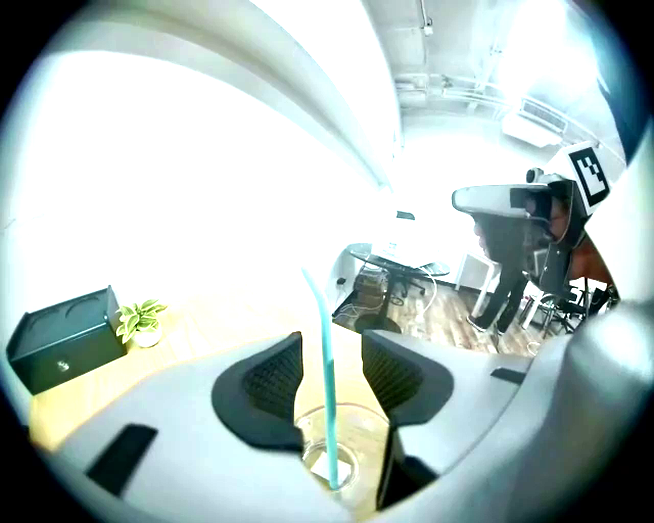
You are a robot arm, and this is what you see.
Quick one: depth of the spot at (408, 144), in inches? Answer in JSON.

{"estimate_in": 84.1}

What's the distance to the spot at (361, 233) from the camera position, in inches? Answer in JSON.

{"estimate_in": 62.9}

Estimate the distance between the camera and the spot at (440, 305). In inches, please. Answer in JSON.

{"estimate_in": 68.8}

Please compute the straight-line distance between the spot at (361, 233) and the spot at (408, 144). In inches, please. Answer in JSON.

{"estimate_in": 82.1}

